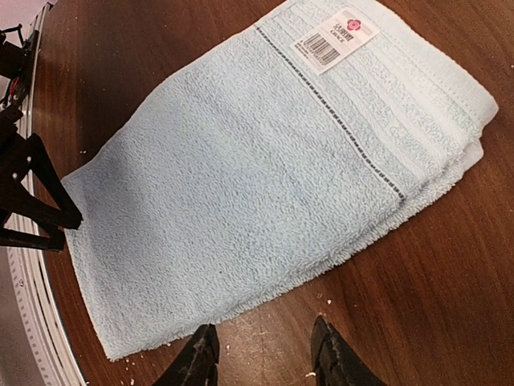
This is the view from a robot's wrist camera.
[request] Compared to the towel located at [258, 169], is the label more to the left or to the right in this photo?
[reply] right
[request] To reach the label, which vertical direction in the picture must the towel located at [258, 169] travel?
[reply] up
